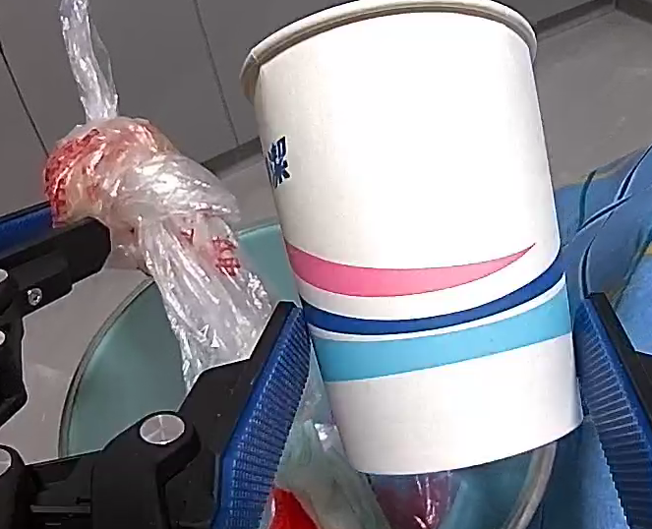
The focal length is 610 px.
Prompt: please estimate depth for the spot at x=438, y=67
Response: 103 millimeters

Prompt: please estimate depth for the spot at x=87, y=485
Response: 79 millimeters

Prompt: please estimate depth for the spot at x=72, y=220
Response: 184 millimeters

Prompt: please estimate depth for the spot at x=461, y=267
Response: 104 millimeters

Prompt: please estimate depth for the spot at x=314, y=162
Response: 111 millimeters

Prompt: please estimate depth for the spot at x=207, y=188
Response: 195 millimeters

